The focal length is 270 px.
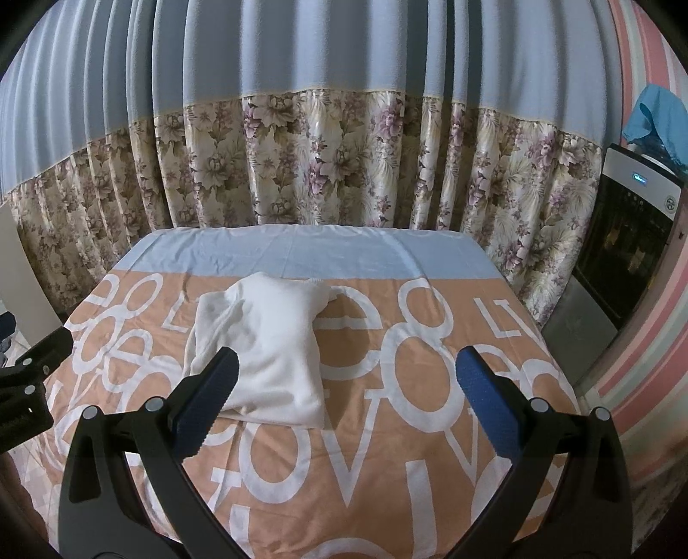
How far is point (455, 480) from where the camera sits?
0.212 meters

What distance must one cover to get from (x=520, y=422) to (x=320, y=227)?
2.254 ft

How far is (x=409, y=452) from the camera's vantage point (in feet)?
0.819

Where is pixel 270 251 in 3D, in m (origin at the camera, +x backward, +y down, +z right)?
(-0.606, -0.054, -0.173)

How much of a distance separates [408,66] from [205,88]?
2.092ft

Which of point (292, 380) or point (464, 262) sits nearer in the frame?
point (292, 380)

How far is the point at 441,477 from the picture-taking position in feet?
0.713

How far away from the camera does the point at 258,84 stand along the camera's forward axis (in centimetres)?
63.3

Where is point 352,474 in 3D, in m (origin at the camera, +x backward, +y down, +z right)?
(-0.228, 0.217, 0.009)

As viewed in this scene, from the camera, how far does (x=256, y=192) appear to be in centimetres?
83.5

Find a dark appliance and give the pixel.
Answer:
(623,249)

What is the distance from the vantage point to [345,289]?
19.77 inches

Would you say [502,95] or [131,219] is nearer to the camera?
[502,95]

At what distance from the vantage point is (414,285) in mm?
514

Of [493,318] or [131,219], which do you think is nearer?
[493,318]

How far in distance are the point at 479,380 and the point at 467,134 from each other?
2.789 feet

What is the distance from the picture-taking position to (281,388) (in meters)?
0.294

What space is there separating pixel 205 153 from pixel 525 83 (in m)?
1.064
